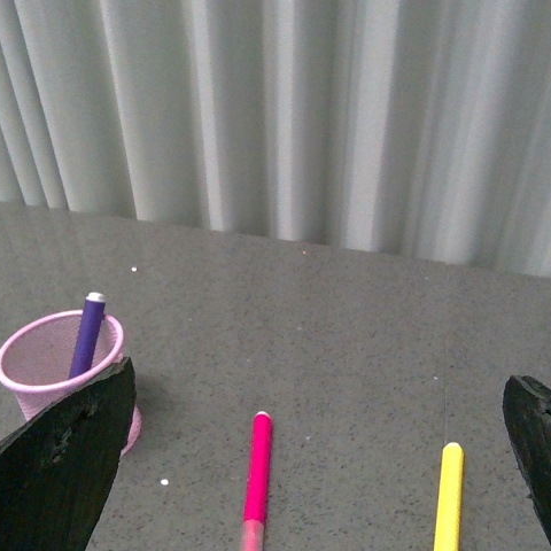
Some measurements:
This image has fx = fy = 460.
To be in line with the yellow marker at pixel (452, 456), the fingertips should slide 12.3 cm to the right.
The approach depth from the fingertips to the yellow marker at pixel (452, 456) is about 16.3 cm.
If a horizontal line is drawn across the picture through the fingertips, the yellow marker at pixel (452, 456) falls below it.
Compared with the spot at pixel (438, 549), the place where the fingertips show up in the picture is higher.
